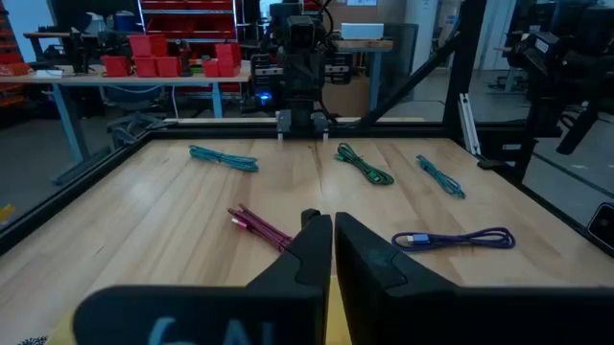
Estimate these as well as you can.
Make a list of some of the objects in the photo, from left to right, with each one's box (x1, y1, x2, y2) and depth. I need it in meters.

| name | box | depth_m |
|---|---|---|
| red plastic bin | [102, 56, 131, 78] | 2.219 |
| red plastic bin | [128, 34, 168, 58] | 2.048 |
| red plastic bin | [133, 58, 158, 78] | 2.112 |
| red plastic bin | [147, 15, 195, 38] | 4.086 |
| red plastic bin | [155, 57, 180, 78] | 2.108 |
| teal cable | [190, 146, 259, 172] | 0.591 |
| red plastic bin | [192, 18, 235, 39] | 4.108 |
| red plastic bin | [202, 60, 220, 78] | 2.145 |
| red plastic bin | [215, 43, 241, 66] | 2.107 |
| red plastic bin | [218, 60, 241, 78] | 2.156 |
| red cable | [227, 204, 293, 252] | 0.428 |
| green cable | [335, 143, 394, 185] | 0.645 |
| teal cable | [416, 155, 466, 199] | 0.525 |

